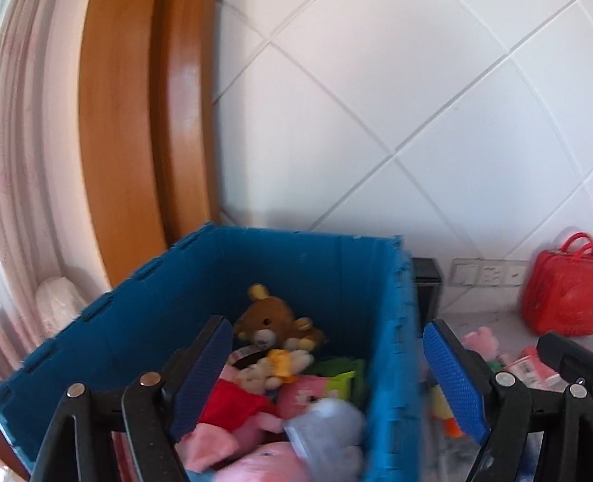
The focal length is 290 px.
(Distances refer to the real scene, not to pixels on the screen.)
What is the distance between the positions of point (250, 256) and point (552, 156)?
81.1 cm

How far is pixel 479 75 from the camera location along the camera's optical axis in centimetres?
49.0

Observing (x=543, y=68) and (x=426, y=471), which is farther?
(x=543, y=68)

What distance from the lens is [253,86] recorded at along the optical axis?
62.1cm

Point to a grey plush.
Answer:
[331,445]

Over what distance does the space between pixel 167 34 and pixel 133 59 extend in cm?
9.8

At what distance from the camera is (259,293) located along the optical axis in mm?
573

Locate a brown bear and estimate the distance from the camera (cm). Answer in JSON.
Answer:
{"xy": [275, 320], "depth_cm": 54.2}

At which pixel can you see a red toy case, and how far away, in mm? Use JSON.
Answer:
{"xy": [568, 292], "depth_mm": 463}

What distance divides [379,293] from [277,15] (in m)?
0.683

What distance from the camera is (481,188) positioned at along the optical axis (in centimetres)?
58.9

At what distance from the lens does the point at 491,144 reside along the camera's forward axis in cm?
54.6

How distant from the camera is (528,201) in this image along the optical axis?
56.4 centimetres

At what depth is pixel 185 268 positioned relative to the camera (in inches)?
19.61

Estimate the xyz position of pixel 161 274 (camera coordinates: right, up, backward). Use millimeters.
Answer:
(-226, -55, -437)

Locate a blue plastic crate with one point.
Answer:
(387, 348)

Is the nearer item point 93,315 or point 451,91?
point 93,315

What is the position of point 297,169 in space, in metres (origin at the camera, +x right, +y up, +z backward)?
(0.002, 0.172, -0.676)

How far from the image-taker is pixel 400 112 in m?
0.575

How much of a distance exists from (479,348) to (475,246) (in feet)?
0.930
